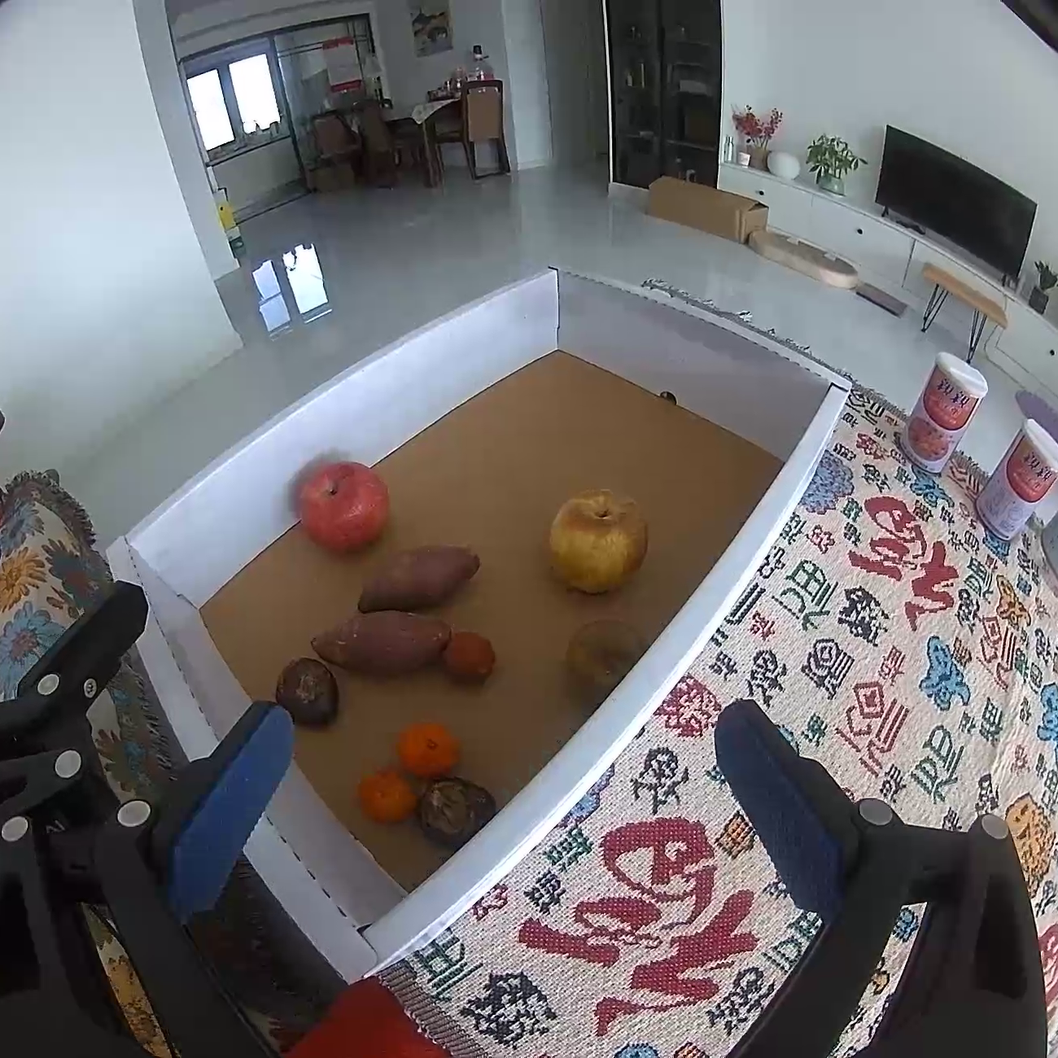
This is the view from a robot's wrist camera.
In this image, the depth of the white-walled box is roughly 22.8 cm.
In this image, the depth of the patterned cloth is roughly 28.2 cm.
In this image, the depth of the dark wrinkled fruit at (454, 809) is roughly 23.8 cm.
In this image, the depth of the small reddish-brown fruit at (469, 655) is roughly 28.7 cm.
In reality, the small reddish-brown fruit at (469, 655) is 3.0 cm wide.
